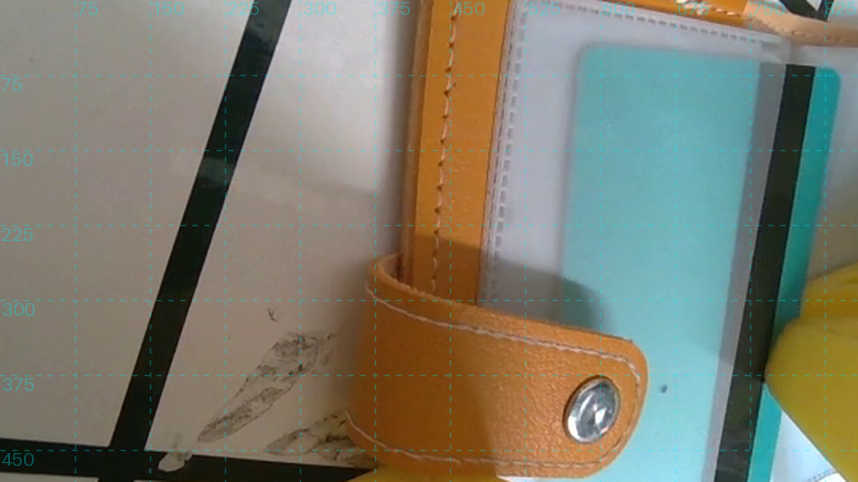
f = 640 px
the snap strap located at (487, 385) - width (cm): 2.1
